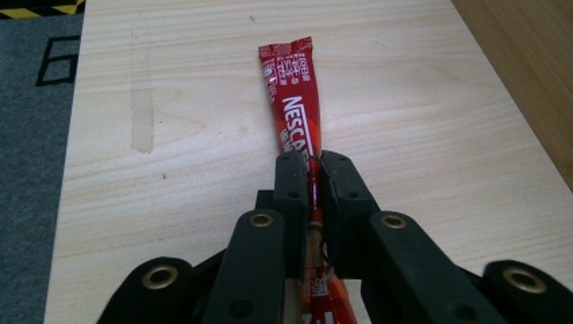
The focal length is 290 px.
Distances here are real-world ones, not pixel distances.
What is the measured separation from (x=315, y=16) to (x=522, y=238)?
0.15 meters

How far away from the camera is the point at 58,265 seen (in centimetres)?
10.5

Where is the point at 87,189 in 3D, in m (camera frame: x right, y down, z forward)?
(-0.081, 0.011, 0.119)

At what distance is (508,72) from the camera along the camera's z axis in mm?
145

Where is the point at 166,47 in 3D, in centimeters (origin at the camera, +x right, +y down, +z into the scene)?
(-6.2, -6.0, 15.2)

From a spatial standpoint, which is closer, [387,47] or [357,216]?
[357,216]

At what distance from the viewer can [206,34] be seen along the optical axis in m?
0.16

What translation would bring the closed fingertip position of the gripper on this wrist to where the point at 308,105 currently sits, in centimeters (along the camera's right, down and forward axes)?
(-0.1, -3.0, 0.2)

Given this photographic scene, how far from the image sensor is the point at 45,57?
0.87m

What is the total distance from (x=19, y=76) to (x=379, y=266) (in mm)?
1127

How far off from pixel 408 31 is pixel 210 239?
5.93 inches

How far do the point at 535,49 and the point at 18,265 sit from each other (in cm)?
89.4

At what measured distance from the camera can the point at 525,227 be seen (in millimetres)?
117

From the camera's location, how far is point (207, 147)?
128 millimetres

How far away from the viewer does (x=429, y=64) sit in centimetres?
15.3

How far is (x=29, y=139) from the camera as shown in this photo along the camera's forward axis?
0.75 m

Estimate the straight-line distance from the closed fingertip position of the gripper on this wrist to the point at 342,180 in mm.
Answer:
29

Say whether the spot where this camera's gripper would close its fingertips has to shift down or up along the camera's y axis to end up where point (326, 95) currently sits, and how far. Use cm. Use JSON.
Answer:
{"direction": "up", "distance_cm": 4.0}

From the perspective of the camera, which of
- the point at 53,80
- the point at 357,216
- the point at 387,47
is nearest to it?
the point at 357,216

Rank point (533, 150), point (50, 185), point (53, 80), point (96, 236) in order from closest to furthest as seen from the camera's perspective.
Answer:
point (96, 236), point (533, 150), point (50, 185), point (53, 80)

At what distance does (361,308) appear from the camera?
89 mm

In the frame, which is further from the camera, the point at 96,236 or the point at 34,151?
the point at 34,151

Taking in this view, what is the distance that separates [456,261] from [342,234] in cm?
6.3

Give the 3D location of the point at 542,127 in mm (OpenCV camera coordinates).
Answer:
(116, -16, 132)

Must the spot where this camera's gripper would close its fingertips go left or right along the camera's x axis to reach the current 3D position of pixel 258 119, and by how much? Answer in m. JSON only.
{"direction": "left", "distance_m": 0.022}

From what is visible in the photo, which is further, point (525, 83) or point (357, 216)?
point (525, 83)
